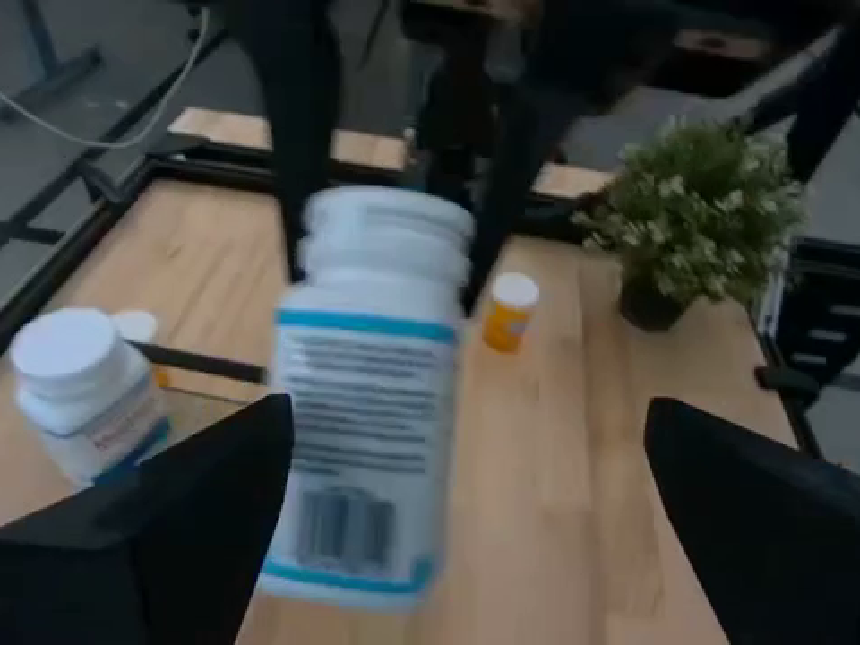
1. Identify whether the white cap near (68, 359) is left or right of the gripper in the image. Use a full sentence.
Aligning the TCP with the white cap near (68, 359) requires a shift to the left.
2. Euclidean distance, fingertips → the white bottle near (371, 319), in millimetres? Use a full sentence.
From the fingertips, the distance to the white bottle near (371, 319) comes to 29 mm.
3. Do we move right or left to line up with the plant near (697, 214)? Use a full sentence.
To reach the plant near (697, 214), the hand has to go right.
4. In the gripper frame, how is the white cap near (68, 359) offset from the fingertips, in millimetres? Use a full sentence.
The hand-frame displacement from the fingertips to the white cap near (68, 359) is 155 mm to the left, 35 mm down and 116 mm forward.
